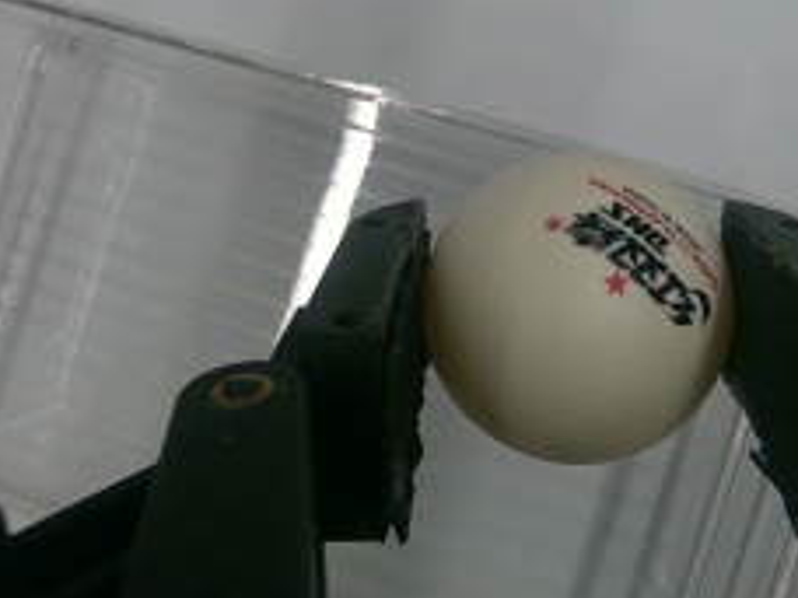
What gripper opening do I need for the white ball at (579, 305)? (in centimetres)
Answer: 3.3 cm
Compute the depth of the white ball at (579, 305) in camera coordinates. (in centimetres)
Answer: 7.1 cm
